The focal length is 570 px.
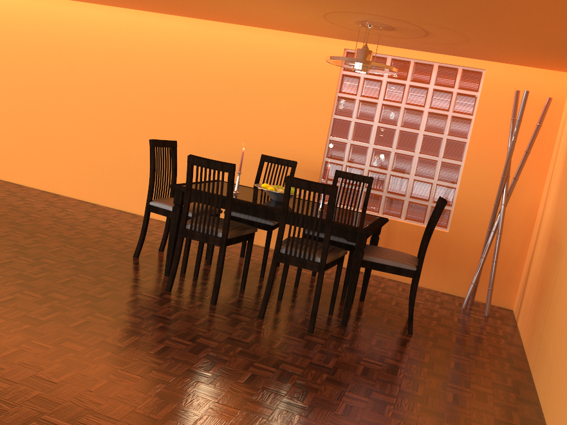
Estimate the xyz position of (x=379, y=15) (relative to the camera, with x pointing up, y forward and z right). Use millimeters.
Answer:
(1046, 2998, 508)

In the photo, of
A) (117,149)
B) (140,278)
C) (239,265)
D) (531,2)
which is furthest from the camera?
(117,149)

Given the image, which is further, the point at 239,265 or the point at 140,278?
the point at 239,265

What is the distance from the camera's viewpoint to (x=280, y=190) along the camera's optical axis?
11.6ft

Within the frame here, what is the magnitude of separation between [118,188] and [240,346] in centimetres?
295

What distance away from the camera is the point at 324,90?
456 cm

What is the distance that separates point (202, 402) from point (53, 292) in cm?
123

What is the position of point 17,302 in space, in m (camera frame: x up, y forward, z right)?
(-0.43, 2.75, -1.27)

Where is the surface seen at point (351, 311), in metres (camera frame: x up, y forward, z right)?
(-0.61, 3.54, 0.42)

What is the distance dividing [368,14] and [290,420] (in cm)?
209

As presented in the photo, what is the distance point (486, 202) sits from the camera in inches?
168

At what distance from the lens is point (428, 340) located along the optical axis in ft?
10.7

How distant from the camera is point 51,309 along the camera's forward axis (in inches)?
108

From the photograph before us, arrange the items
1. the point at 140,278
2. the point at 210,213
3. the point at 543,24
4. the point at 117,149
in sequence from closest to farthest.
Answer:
the point at 543,24
the point at 210,213
the point at 140,278
the point at 117,149

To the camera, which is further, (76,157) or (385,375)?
(76,157)

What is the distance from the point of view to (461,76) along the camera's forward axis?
424 cm

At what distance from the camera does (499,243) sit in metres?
3.96

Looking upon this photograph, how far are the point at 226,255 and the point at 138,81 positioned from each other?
186 cm

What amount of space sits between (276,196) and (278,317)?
2.50 ft

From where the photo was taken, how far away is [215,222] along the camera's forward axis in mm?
3361

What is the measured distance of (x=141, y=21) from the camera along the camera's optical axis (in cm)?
499

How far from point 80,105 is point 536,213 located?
4.02 metres
